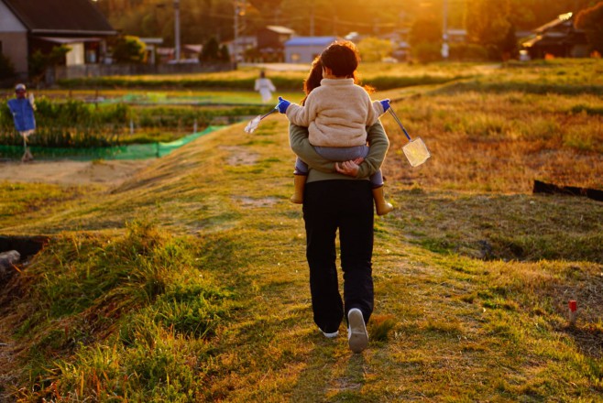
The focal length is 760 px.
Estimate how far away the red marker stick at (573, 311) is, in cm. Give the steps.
Opposite edges: (572, 299), (573, 325)
True size ~ 17.3 cm
Size in pixels = sqrt((573 - 572)**2 + (325 - 299)**2) = 26 px
Distance = focal length * true size / size in pixels = 760 * 17.3 / 26 = 505.7 cm
